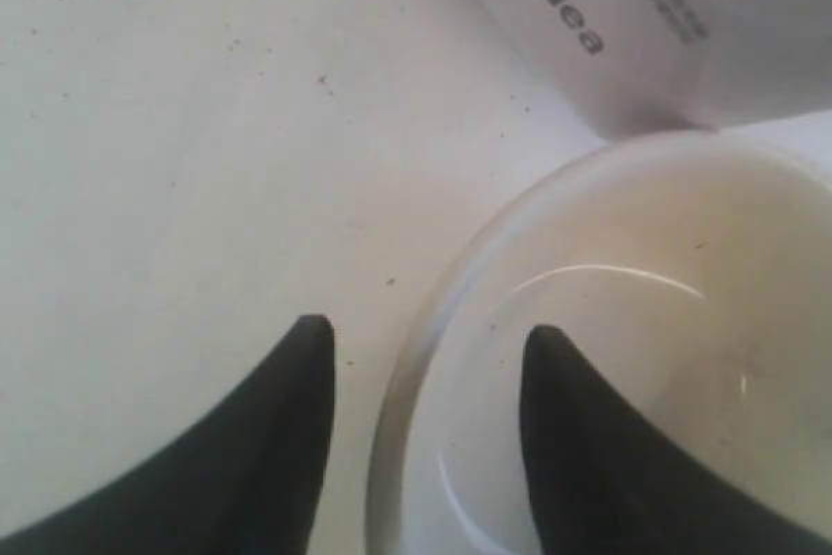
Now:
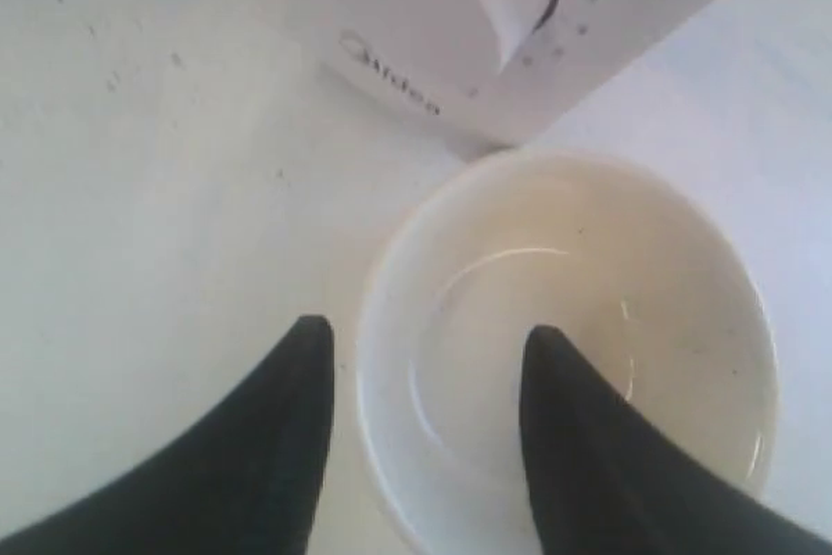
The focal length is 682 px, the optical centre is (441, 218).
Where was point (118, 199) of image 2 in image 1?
[67, 15]
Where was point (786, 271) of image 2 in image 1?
out of view
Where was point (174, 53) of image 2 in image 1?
out of view
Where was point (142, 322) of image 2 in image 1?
[65, 210]
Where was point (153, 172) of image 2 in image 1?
out of view
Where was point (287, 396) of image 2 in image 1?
on the gripper
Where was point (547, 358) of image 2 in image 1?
on the gripper
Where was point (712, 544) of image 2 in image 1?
on the gripper
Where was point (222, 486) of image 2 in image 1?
on the gripper
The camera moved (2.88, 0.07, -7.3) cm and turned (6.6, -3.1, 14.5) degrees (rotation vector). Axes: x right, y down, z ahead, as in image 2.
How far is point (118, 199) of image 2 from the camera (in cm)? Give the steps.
In image 1: (67, 15)
Lens distortion: small
Corrected for the turn = (67, 15) rotated by (-6.6, 3.1, -14.5) degrees = (93, 192)
Parallax in x = 93 - 118 = -25 px
Pixels from centre = 93 - 441 = -348 px
Depth = (focal length * move right - pixels from centre * move ahead) / parallax = (682 * 2.88 - (-348) * (-7.3)) / (-25) = (1964.16 - 2540.4) / (-25) = -576.24 / (-25) = 23.0 cm
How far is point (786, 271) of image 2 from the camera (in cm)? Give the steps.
In image 1: out of view, so can't triangulate
Depth: about 26.8 cm
